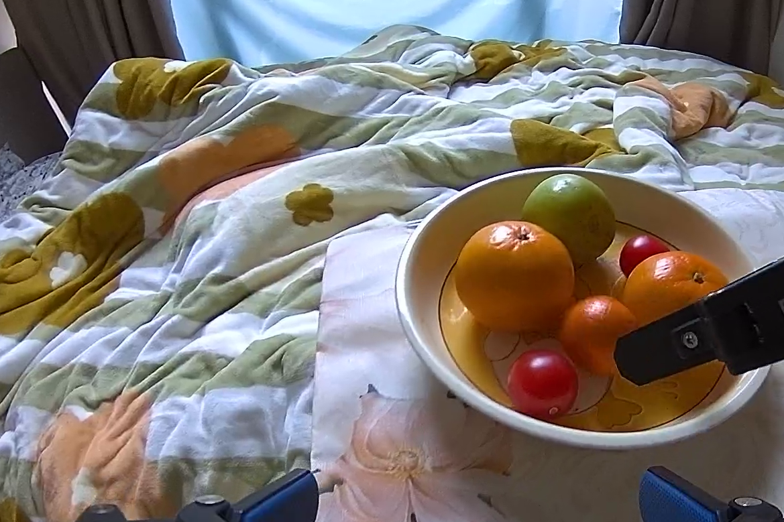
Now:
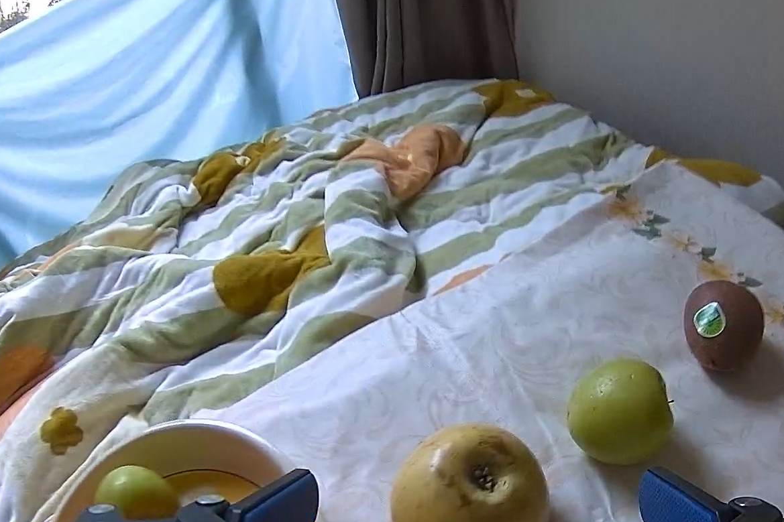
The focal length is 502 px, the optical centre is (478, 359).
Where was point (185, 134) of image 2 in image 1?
[450, 18]
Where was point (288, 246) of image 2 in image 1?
[576, 132]
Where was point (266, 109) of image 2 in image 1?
[532, 23]
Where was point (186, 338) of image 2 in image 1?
[470, 169]
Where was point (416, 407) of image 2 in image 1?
out of view
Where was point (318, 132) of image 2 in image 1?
[595, 56]
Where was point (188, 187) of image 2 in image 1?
[465, 57]
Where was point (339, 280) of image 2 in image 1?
[642, 168]
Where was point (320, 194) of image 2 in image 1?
[606, 103]
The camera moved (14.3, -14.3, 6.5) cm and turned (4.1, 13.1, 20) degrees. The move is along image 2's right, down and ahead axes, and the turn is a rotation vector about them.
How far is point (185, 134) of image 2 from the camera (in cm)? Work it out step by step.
In image 1: (450, 18)
Lens distortion: too large to triangulate
Estimated depth ≈ 108.5 cm
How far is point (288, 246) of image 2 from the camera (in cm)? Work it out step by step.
In image 1: (576, 132)
Lens distortion: too large to triangulate
Estimated depth ≈ 70.9 cm
